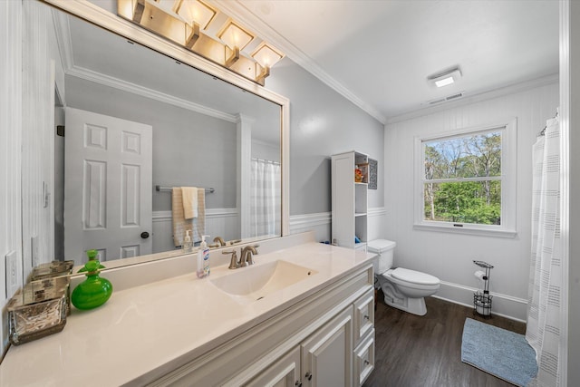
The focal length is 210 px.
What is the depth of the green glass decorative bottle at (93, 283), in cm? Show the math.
Edges: (96, 250), (77, 309)
True size ≈ 21.8 cm
Size in the image = sqrt((96 - 77)^2 + (309 - 250)^2) = 62 px
Depth = focal length * true size / size in the image = 210 * 21.8 / 62 = 73.8 cm
